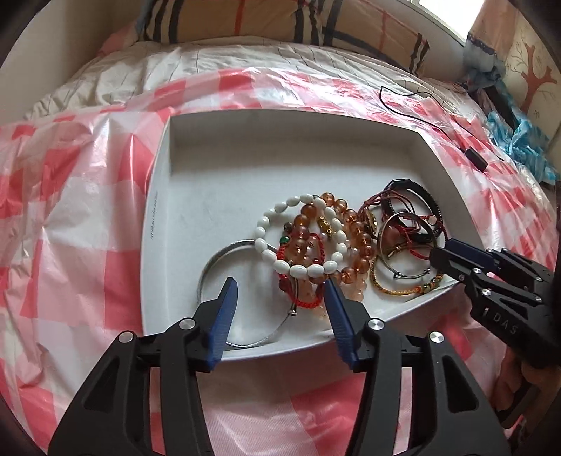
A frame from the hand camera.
Query: How far from the camera would you say the white tray near <210, 168> is?
(a) 11 inches
(b) 17 inches
(c) 27 inches
(d) 7 inches
Result: d
Query: Tell me how much more distant the surface at <130, 228> is than the surface at <321, 338>. Round it.
Result: 1 inch
Query: Distance of the surface at <432, 103> from the lens?
(a) 7 inches
(b) 16 inches
Result: b
